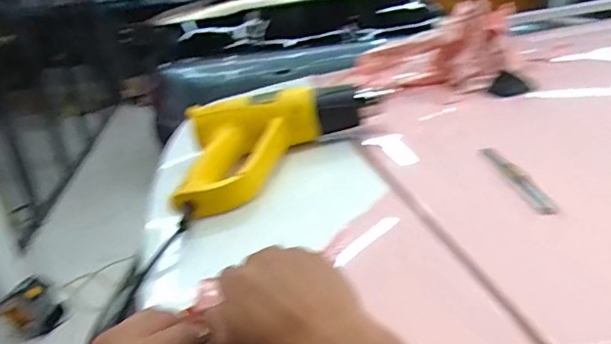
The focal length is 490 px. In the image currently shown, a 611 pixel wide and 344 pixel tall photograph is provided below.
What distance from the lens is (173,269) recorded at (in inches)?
19.49

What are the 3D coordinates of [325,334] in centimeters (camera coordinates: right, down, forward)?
(1.2, 9.7, 29.1)

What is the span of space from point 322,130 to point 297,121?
3.9 cm

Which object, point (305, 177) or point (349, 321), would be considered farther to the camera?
point (305, 177)

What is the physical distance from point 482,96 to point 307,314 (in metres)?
0.493

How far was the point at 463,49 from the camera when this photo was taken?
2.502ft

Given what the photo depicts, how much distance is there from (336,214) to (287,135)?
0.440 ft

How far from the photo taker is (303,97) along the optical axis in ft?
2.057

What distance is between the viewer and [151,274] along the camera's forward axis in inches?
18.91

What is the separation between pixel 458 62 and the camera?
29.19 inches

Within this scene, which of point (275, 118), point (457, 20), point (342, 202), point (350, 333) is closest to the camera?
point (350, 333)

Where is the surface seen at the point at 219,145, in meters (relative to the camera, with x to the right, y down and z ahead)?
(-0.106, -0.033, 0.609)

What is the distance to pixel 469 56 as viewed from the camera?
0.737 m

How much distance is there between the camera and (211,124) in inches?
24.77

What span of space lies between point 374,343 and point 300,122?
1.274ft

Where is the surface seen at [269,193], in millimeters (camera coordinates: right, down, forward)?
(-41, 25, 569)

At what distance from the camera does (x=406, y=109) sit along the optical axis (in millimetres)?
686

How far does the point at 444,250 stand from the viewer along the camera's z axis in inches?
16.62

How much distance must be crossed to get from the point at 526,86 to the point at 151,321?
58.4cm

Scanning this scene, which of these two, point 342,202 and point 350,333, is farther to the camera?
point 342,202

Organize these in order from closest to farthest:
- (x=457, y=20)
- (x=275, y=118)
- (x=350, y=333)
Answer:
(x=350, y=333) < (x=275, y=118) < (x=457, y=20)

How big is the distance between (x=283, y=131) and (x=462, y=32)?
345mm
